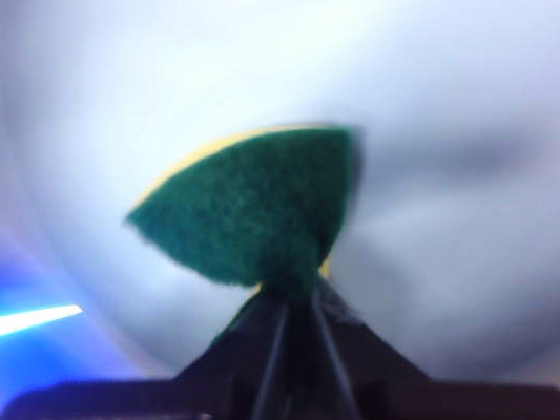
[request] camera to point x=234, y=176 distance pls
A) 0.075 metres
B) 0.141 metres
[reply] B
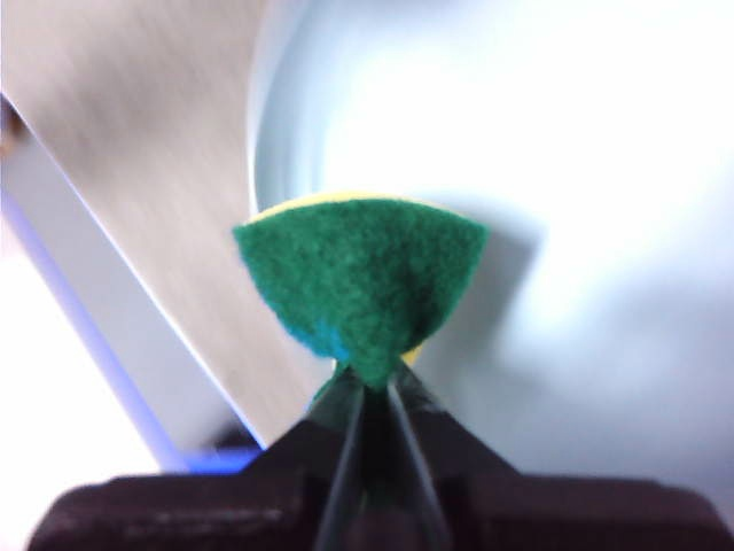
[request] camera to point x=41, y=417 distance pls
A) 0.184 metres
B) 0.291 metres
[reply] B
